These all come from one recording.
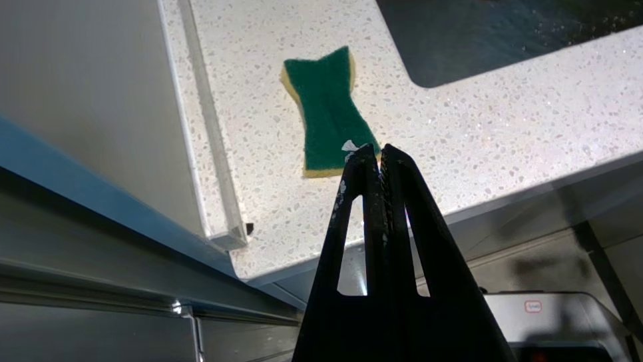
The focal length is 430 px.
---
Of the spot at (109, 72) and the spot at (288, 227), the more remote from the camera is the spot at (288, 227).
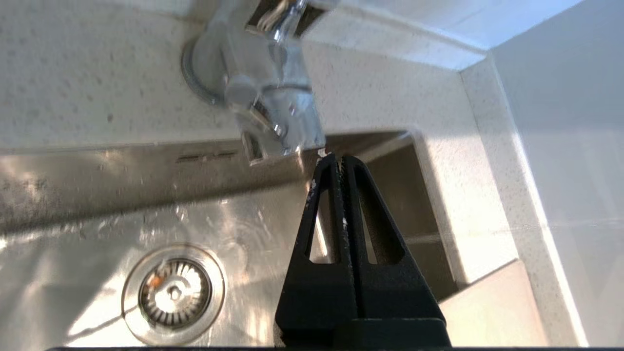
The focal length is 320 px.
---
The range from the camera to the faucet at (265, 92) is 17.8 cm.
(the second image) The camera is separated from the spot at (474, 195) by 44.6 cm.
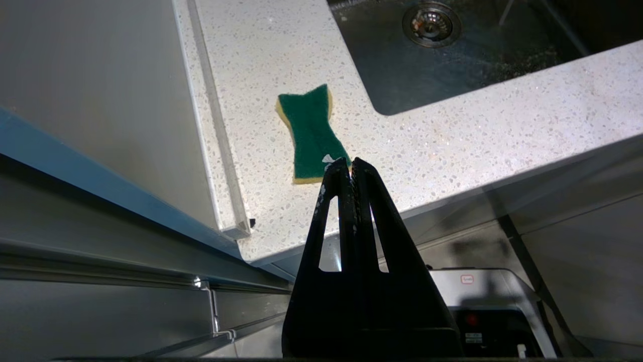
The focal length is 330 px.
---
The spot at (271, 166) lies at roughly 32.2 cm from the camera.
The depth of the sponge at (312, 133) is 32.0 cm.
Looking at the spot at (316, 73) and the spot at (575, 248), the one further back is the spot at (575, 248).
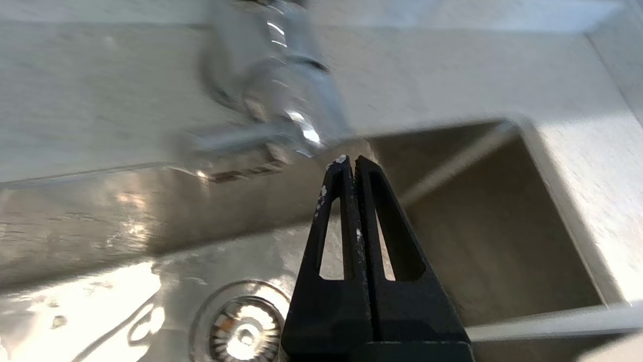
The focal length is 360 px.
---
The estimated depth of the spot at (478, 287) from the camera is 38.6 cm.
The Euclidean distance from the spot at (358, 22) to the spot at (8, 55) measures 23.3 cm.
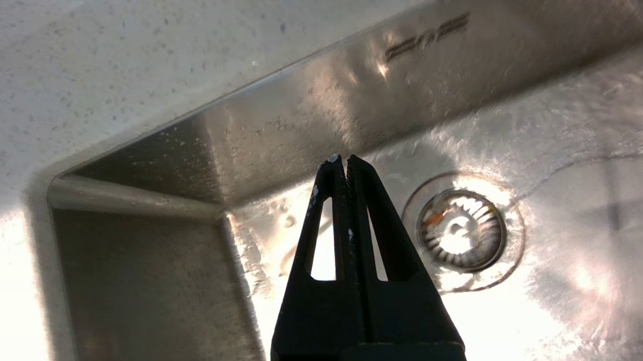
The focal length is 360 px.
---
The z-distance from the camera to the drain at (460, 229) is 37.0 cm.
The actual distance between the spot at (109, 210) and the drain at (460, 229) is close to 32.3 cm.
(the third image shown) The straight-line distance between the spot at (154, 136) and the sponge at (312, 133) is 15.9 cm.
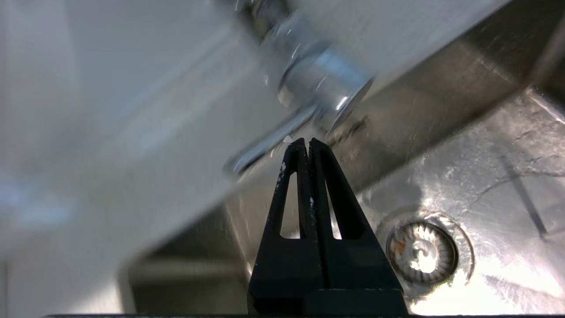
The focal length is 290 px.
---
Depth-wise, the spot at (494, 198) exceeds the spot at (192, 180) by 9.3 cm.
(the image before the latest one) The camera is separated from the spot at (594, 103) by 36.2 cm.
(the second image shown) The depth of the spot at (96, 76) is 18.9 cm.
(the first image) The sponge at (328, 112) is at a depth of 31.9 cm.
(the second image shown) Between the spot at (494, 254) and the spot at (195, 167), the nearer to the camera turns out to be the spot at (195, 167).
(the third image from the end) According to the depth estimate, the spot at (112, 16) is 21.9 cm from the camera.
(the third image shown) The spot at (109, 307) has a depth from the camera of 18.9 cm.
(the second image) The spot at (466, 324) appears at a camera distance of 36.2 cm.
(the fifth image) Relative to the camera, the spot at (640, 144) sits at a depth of 35.0 cm.
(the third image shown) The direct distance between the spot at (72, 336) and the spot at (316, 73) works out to 29.7 cm.
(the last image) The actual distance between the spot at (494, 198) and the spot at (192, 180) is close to 37.4 cm.
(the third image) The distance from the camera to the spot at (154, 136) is 18.7 cm.
